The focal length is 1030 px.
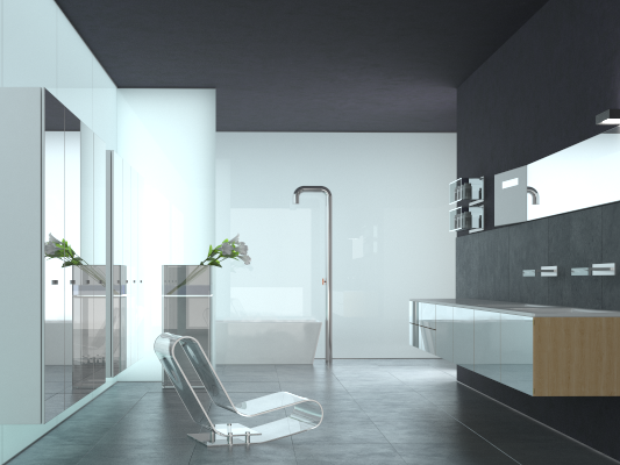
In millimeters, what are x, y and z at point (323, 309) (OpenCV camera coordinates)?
(231, 1289, 17122)

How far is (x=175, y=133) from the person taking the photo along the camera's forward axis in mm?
13288

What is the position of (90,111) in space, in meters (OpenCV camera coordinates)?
(-2.37, -1.31, 11.11)

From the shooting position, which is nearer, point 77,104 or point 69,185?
point 69,185

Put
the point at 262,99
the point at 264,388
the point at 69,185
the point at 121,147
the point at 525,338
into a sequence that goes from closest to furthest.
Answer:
the point at 525,338, the point at 69,185, the point at 264,388, the point at 121,147, the point at 262,99

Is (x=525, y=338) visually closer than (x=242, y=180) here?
Yes

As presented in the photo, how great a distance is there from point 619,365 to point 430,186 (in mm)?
10509

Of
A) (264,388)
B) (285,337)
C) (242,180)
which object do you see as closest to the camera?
(264,388)

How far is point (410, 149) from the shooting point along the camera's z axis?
682 inches

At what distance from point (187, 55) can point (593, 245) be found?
17.6 feet

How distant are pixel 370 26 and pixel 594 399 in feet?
14.1

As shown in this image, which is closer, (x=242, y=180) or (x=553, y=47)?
(x=553, y=47)

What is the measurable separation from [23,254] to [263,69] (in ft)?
19.7

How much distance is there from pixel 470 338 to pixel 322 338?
8.31 m

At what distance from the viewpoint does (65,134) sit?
24.6 ft

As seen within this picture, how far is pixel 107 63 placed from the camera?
11841 millimetres

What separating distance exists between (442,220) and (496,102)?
6.13 meters

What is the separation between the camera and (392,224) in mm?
17242

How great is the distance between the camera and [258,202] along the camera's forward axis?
17144 millimetres

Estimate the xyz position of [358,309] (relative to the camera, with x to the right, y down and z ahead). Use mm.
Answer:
(812, 1290, 17151)

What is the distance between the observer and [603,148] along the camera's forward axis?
7.69 metres

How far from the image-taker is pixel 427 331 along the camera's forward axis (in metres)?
11.1

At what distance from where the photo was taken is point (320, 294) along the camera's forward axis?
17.1 m
